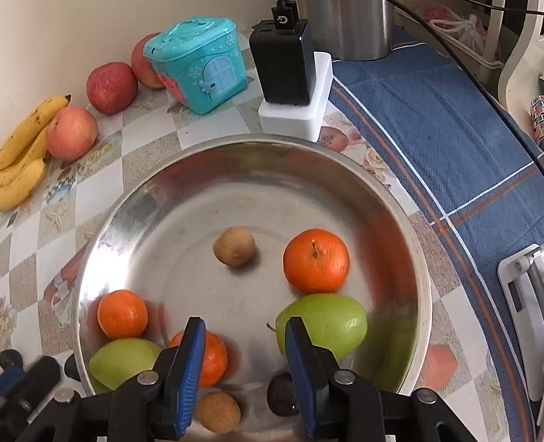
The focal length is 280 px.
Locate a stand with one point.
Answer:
[525, 320]

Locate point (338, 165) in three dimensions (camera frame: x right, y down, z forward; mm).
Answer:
(44, -36, 177)

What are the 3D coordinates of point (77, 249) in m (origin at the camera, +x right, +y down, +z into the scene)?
(-0.185, 0.023, 0.220)

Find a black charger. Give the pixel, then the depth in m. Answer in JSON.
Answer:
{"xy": [283, 61], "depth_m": 0.175}

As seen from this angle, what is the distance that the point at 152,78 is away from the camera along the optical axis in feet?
0.979

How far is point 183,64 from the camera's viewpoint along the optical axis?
0.214 metres

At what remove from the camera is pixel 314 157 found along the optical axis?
18.6 centimetres

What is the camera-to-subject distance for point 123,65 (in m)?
0.292

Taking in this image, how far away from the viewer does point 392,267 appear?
15.5 centimetres

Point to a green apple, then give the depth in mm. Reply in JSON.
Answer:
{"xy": [329, 323], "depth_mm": 130}

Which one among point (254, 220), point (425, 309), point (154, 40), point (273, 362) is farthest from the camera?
point (154, 40)

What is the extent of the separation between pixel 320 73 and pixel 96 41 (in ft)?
1.080

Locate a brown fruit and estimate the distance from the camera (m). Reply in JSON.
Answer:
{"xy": [218, 411], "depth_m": 0.125}

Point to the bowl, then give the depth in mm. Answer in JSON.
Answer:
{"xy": [244, 159], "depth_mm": 205}

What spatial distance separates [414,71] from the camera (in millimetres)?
268

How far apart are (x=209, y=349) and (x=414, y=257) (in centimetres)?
12.4

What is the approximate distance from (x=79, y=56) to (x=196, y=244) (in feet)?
1.205

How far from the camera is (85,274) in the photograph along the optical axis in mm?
170

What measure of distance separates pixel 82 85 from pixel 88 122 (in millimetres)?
138

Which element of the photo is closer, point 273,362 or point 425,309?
point 425,309

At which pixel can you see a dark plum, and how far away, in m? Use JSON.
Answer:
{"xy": [281, 394], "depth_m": 0.130}

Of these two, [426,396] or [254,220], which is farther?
[254,220]

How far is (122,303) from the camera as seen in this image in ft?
0.520
